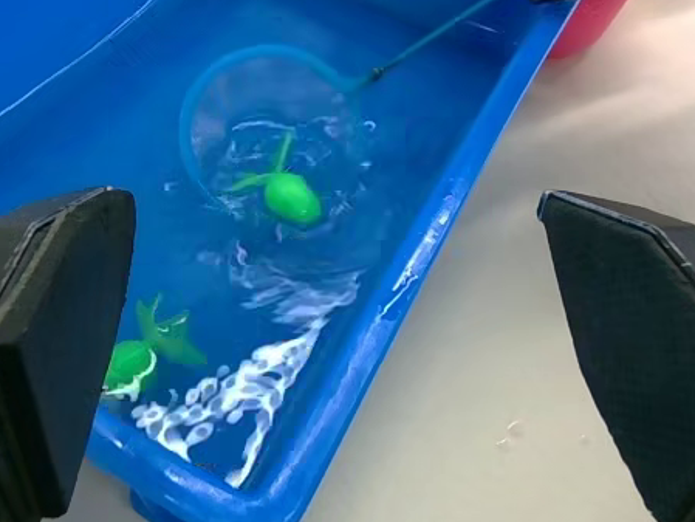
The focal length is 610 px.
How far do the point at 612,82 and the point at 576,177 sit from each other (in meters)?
0.091

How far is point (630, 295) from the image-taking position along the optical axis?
0.259 feet

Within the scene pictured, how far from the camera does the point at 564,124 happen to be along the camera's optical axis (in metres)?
0.338

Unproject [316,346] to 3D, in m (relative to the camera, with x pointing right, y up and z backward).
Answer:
(-0.011, -0.029, -0.214)

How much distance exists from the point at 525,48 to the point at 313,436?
17.2cm

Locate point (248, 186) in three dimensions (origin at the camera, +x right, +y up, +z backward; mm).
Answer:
(-40, 30, -241)

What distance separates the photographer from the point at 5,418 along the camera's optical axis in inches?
2.32

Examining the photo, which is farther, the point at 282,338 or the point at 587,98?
the point at 587,98

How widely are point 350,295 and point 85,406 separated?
6.18 inches

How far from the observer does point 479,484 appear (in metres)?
0.221

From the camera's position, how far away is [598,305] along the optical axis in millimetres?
87

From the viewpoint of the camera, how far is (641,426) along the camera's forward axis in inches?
3.08

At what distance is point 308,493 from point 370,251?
116 mm

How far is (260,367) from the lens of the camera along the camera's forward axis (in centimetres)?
20.5

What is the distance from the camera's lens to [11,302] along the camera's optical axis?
5.9 centimetres

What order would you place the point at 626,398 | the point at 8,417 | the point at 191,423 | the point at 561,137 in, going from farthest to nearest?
the point at 561,137, the point at 191,423, the point at 626,398, the point at 8,417

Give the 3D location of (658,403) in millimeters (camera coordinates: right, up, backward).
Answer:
(37, -17, -75)

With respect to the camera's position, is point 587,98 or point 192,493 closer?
point 192,493

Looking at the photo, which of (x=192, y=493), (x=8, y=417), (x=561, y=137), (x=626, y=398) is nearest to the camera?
(x=8, y=417)

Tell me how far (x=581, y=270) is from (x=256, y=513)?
8.5cm

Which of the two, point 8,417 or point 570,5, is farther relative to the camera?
point 570,5

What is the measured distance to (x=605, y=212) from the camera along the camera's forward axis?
0.276 ft

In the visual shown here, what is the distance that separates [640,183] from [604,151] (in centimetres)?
2.5
